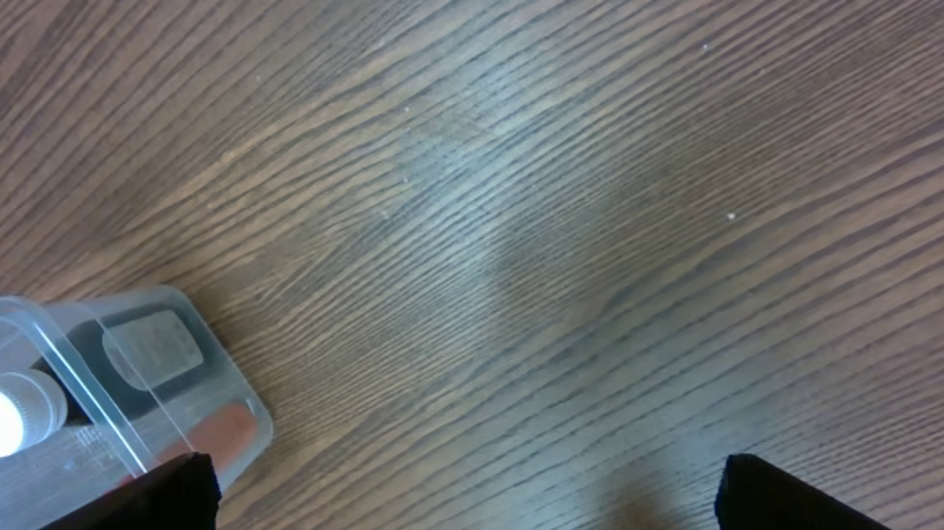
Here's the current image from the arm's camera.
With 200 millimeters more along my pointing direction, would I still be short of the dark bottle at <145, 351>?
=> No
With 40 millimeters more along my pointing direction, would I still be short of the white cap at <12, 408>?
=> Yes
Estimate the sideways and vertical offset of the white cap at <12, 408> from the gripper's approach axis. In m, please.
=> Aligning the claw with the white cap at <12, 408> in the tool frame takes 0.170 meters to the left and 0.052 meters down.
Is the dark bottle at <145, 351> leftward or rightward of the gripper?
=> Going by the photo, left.
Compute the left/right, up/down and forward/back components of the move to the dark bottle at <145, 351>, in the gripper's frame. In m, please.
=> It's 0.154 meters to the left, 0.062 meters down and 0.146 meters forward in the gripper's frame.
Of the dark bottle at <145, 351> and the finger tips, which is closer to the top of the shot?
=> The dark bottle at <145, 351> is nearer the top of the shot than the finger tips.
